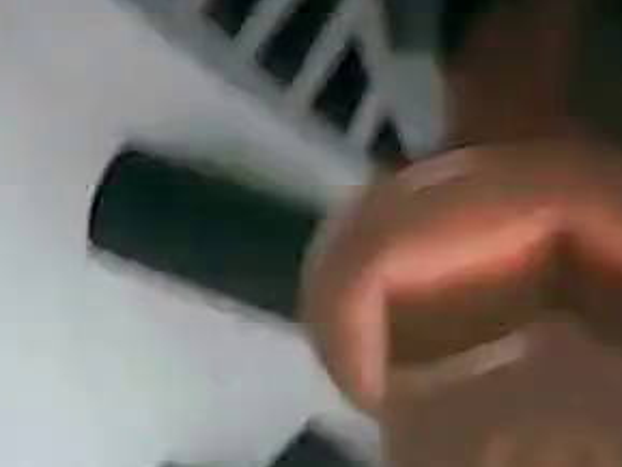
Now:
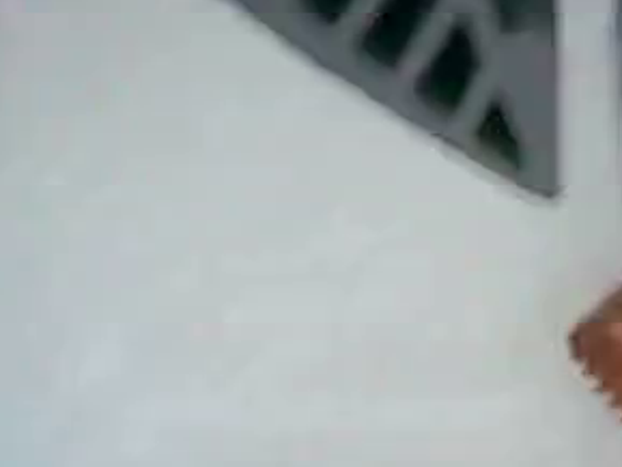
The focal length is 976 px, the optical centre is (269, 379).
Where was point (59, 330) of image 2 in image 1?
out of view
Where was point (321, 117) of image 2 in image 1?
out of view
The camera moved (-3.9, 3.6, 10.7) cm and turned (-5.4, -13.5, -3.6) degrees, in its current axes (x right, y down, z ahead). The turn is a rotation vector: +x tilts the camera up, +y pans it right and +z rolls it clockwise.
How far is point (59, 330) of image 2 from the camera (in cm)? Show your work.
In image 1: out of view, so can't triangulate
Estimated depth ≈ 16.4 cm
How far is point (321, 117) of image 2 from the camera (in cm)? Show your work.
In image 1: out of view, so can't triangulate
Estimated depth ≈ 17.6 cm
